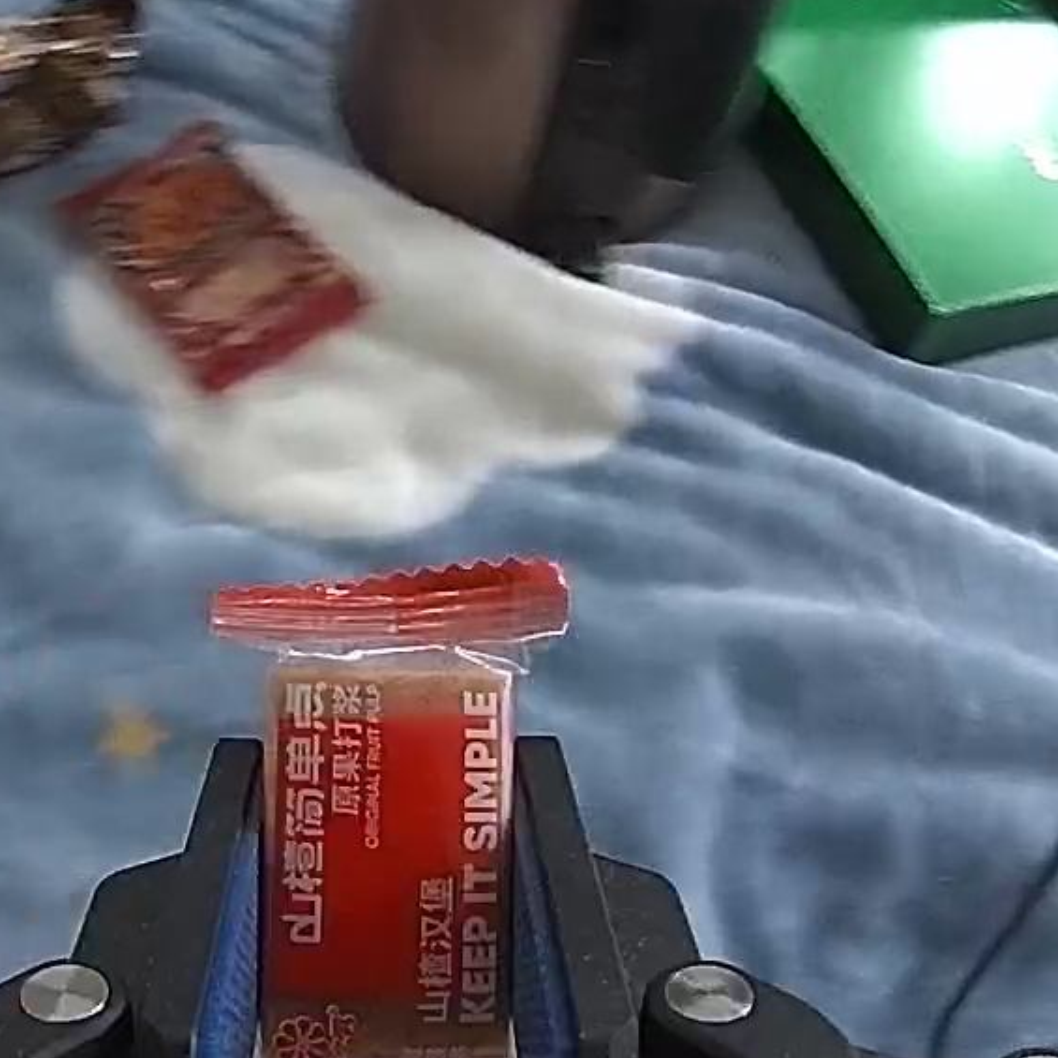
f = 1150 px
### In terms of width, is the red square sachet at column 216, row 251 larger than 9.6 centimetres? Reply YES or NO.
NO.

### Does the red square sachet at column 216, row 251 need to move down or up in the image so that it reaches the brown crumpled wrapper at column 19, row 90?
up

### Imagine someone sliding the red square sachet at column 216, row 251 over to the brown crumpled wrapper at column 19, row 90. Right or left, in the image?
left

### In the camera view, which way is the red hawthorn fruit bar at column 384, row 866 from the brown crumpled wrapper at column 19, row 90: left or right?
right

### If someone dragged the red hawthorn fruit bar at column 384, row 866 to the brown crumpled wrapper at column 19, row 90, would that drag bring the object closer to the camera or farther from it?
farther

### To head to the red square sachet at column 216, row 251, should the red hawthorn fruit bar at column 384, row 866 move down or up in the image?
up

